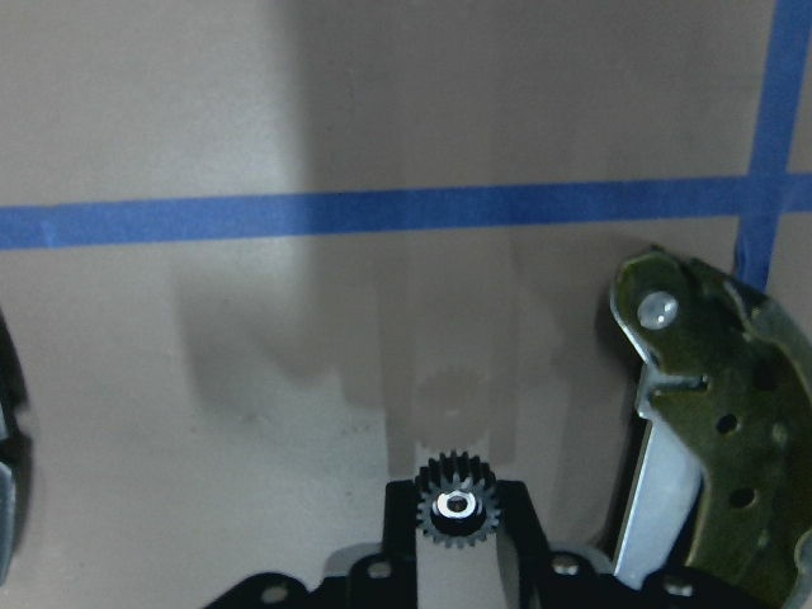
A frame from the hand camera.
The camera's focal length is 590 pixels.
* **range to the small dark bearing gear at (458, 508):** 14.5 cm
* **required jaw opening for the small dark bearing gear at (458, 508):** 1.9 cm
